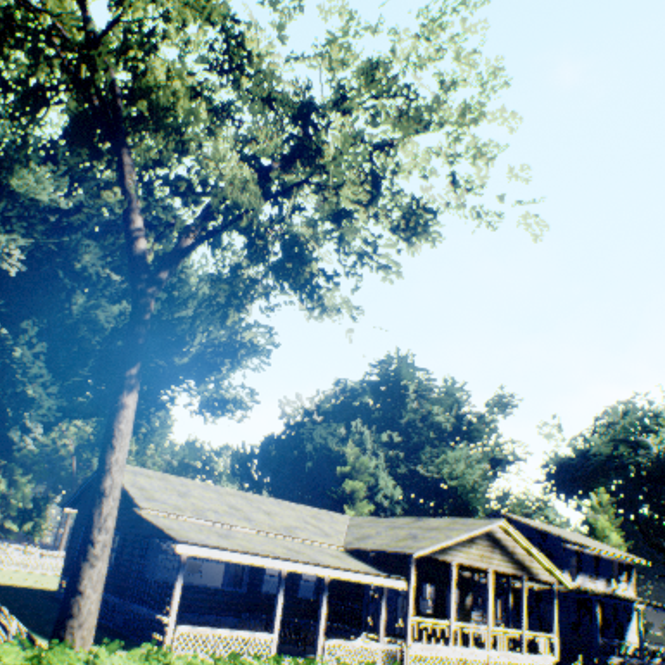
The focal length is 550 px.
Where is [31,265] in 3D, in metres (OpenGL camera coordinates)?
(-24.32, 5.41, -42.46)

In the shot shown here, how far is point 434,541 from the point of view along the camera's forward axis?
23.5 m

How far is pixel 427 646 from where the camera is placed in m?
22.0

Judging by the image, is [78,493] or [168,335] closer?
[78,493]

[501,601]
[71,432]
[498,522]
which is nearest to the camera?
[498,522]

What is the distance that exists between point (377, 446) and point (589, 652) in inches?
1050

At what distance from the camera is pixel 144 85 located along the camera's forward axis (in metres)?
15.2

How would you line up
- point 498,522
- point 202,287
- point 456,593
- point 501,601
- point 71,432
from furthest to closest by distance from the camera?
point 71,432 > point 202,287 > point 501,601 > point 456,593 > point 498,522

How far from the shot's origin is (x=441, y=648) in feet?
73.6

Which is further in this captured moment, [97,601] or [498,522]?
[498,522]

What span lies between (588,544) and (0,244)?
48922mm

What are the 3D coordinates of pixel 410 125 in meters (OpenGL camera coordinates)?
(2.27, 6.33, -17.84)

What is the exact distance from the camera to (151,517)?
19621 mm

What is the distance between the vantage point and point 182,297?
51.0 m

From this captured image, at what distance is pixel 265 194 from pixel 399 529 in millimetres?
18637

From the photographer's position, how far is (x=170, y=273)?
1267 centimetres

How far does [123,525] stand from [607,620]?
1546 inches

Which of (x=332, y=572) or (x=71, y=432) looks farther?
(x=71, y=432)

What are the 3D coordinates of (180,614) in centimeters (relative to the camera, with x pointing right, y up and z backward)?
(-579, -1067, -1977)

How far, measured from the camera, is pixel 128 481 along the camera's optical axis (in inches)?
904

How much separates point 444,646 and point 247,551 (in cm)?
1055

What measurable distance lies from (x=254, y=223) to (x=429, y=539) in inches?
678

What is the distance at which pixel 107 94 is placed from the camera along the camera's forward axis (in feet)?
49.9
